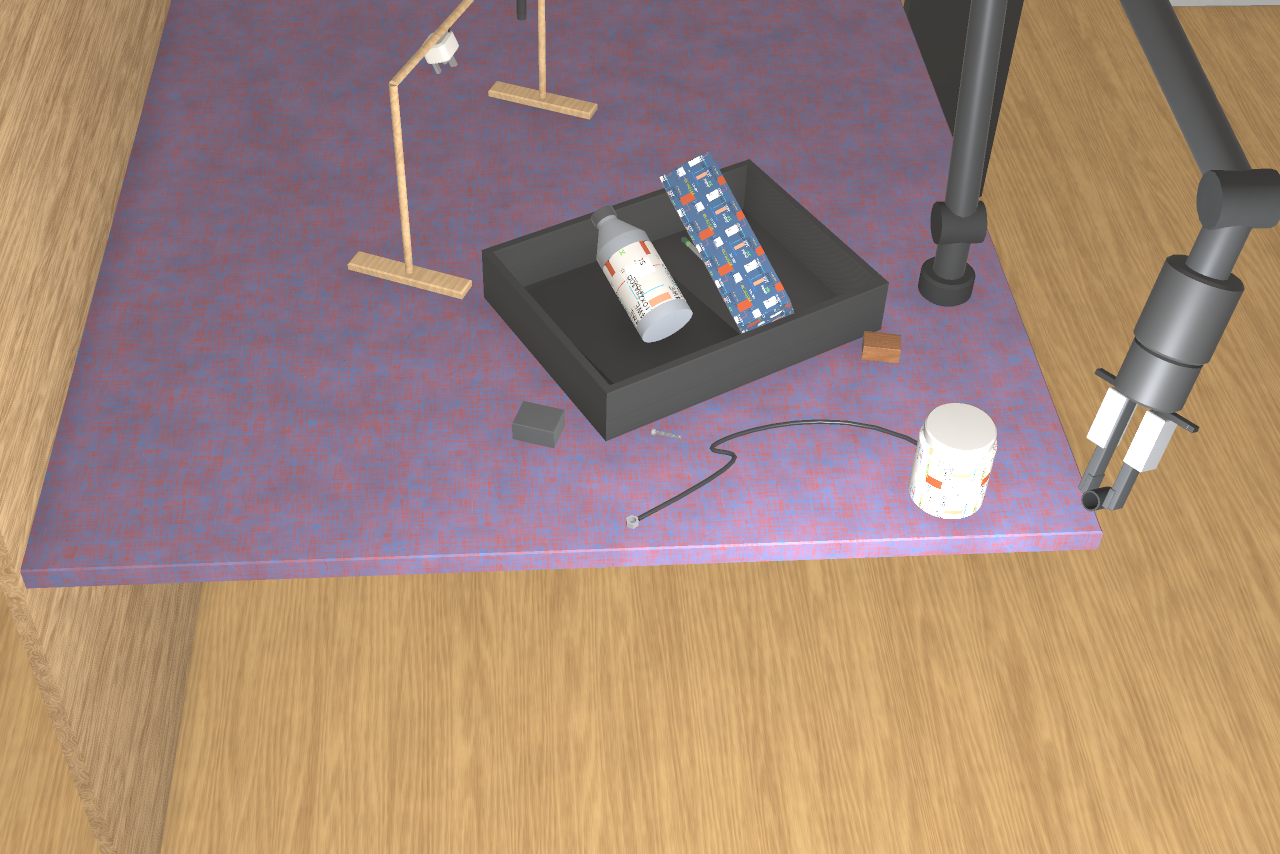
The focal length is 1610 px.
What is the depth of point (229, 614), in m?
2.608
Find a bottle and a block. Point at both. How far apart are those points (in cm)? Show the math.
Bottle: at (639, 277), depth ≈ 189.9 cm
Block: at (881, 347), depth ≈ 195.7 cm
Difference in the image plane ≈ 30.4 cm
Depth difference = 195.7 − 189.9 = 5.8 cm
Distance = √(difference in the image plane² + depth difference²) = √(30.4² + 5.8²) = 30.9 cm
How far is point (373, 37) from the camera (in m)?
2.480
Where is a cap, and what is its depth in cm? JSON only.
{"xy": [1094, 498], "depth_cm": 157.8}
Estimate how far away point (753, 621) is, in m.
2.631
